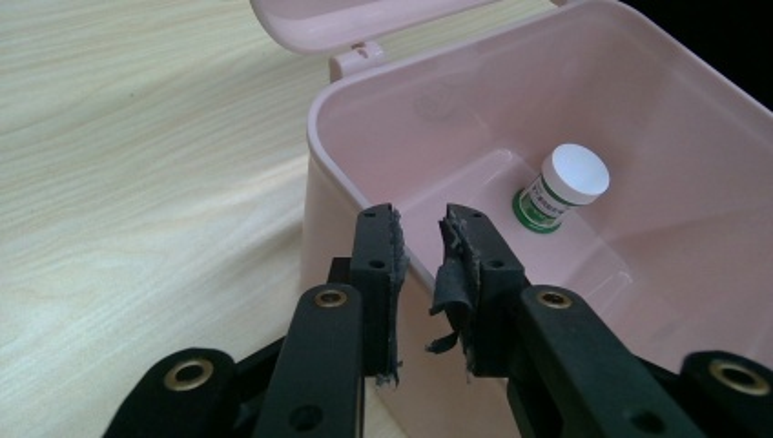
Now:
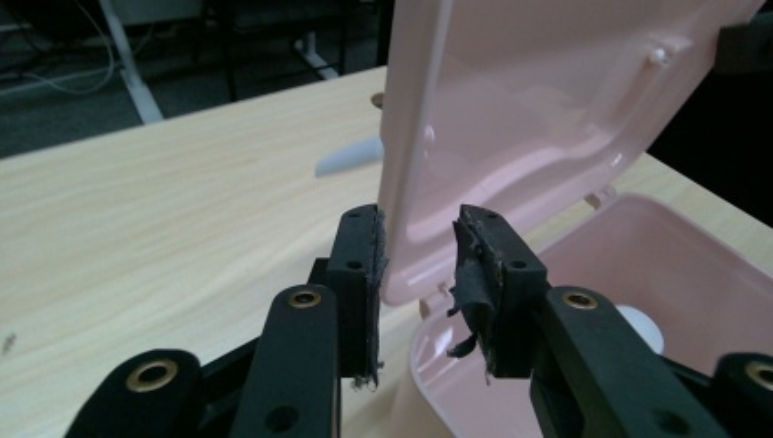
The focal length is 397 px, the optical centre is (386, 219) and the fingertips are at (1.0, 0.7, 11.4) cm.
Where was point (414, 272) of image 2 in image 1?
[314, 24]
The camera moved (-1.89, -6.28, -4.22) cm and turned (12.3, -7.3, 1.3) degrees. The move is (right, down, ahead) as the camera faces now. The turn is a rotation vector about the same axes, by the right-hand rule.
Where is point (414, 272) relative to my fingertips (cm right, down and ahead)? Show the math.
Match in image 1: (314, 24)
Lens distortion: small
Corrected for the turn = (314, 24) rotated by (-12.3, 7.3, -1.3) degrees = (366, 124)
Shift in y = 124 - 272 = -148 px
Pixels from centre = 124 - 219 = -95 px
Depth = (focal length · move down - pixels from centre · move ahead) / shift = (397 · (-6.28) - (-95) · (-4.22)) / (-148) = (-2493.16 - 400.9) / (-148) = -2894.06 / (-148) = 19.6 cm
Right of the camera = (x - centre x) · depth / focal length = (414 - 386) · 19.6 / 397 = 1.4 cm
Down from the camera = (y - centre y) · depth / focal length = (272 - 219) · 19.6 / 397 = 2.6 cm
From the fingertips = (right, down, depth) - fingertips = (1.4, 2.6, 19.6) - (1.0, 0.7, 11.4) = (0.4, 1.9, 8.2) cm
Would the fingertips close on that exact spot? no
